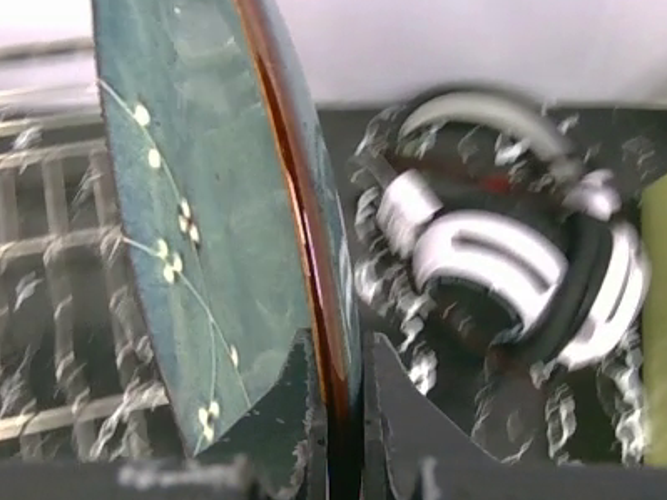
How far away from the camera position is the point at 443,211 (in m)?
0.399

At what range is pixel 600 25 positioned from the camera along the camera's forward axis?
414 mm

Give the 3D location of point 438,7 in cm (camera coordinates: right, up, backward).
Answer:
(6.2, 14.2, -38.4)

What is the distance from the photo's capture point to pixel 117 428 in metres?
0.410

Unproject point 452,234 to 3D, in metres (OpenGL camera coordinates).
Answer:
(0.070, 0.009, -0.387)

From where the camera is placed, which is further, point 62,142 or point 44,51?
point 62,142

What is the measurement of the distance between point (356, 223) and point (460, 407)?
0.146 metres

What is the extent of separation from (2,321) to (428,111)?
319 millimetres

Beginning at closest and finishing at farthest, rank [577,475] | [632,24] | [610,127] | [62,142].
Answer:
[577,475]
[632,24]
[62,142]
[610,127]

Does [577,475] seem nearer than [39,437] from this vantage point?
Yes

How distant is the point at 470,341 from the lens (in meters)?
0.450

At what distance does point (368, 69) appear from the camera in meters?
0.445

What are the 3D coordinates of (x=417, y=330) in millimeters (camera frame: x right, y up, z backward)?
(58, -55, -449)

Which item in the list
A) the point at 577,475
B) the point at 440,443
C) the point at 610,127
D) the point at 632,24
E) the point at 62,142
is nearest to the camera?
the point at 577,475

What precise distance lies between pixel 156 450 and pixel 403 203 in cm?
21.9

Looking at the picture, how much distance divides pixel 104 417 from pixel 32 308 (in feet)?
0.279

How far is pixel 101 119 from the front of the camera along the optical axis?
0.464m

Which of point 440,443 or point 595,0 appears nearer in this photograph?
point 440,443

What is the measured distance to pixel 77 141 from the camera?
0.459m

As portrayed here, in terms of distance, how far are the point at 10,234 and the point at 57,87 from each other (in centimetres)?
10.2

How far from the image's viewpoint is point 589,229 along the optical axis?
386 mm

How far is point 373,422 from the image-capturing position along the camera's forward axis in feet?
0.314
